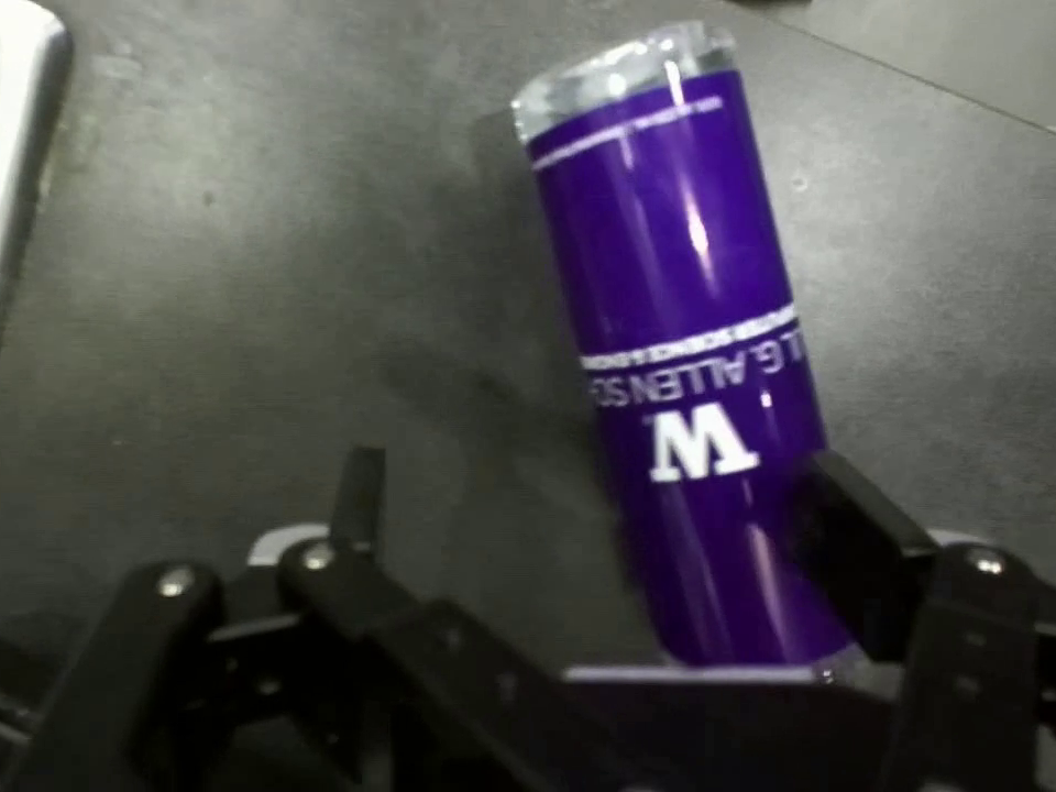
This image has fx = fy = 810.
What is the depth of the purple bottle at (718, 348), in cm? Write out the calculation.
Real size ≈ 4.5 cm
Endpoints: (587, 380), (801, 329)
Size in the image = √((801 − 587)² + (380 − 329)²) = 220 px
Depth = focal length × real size / size in the image = 810 × 4.5 / 220 = 16.6 cm
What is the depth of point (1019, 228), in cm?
19.9
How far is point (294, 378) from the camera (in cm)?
21.4
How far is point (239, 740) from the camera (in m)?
0.223
